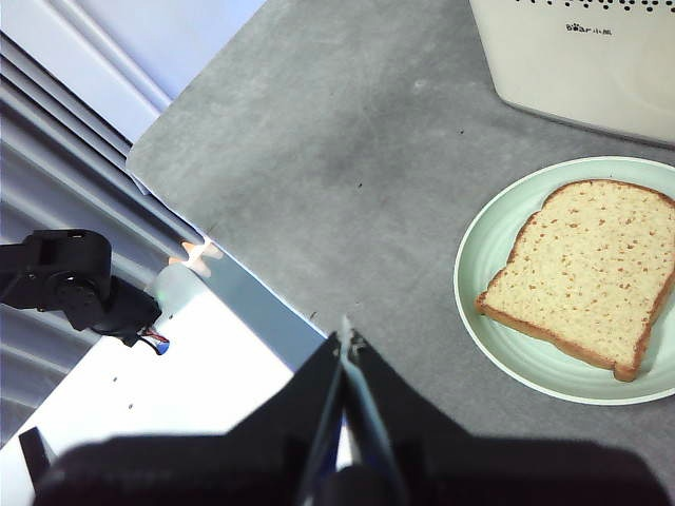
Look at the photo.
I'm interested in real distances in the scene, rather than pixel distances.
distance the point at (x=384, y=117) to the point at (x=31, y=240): 39.5 cm
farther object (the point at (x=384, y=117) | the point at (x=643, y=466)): the point at (x=384, y=117)
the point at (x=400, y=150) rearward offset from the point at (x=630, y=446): 21.6 cm
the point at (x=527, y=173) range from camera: 43.4 cm
